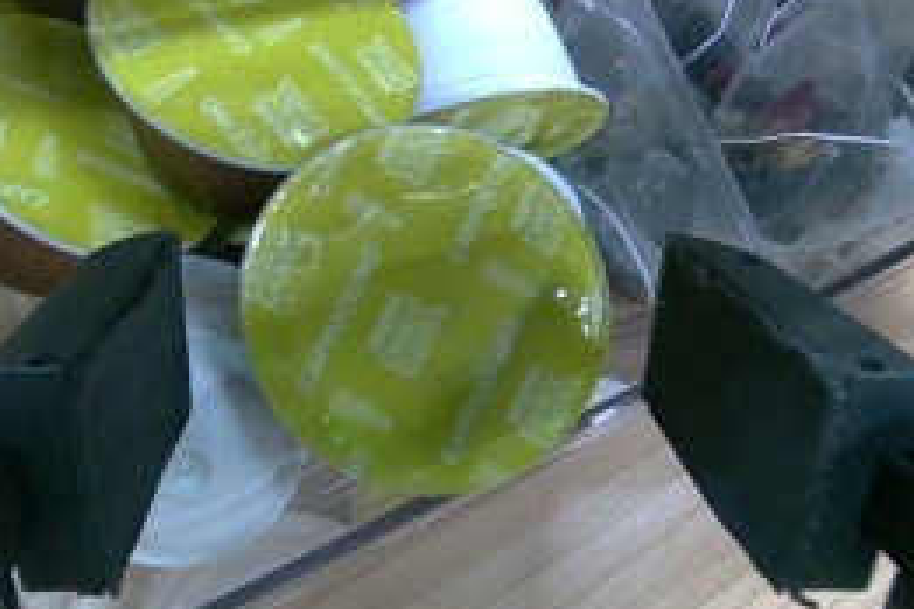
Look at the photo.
Tell me the width of the green foil-topped coffee capsule at (425, 288) in the real world. Reply in plain English.

That'd be about 5.3 cm.

